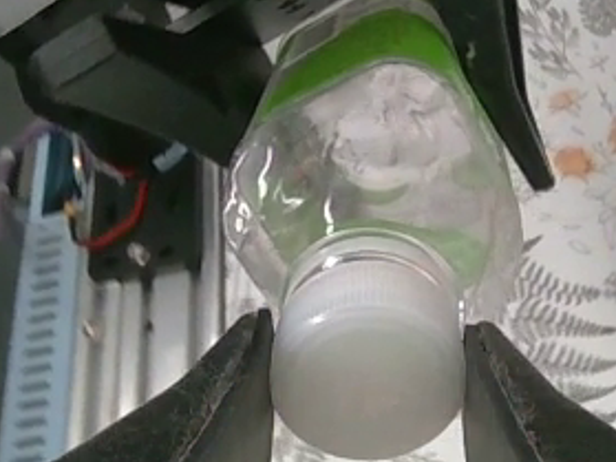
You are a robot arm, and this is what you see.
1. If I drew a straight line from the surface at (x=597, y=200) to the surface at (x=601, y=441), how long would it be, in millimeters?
Estimated: 404 mm.
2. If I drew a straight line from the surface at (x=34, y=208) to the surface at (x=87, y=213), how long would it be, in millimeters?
Estimated: 48 mm.
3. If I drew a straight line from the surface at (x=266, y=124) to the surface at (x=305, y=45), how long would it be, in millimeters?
Estimated: 42 mm.
